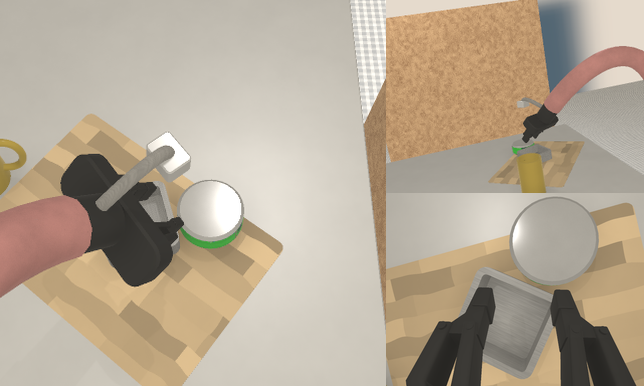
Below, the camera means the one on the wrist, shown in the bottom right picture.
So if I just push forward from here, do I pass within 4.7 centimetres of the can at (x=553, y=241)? yes
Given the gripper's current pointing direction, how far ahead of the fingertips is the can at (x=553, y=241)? about 5.6 centimetres
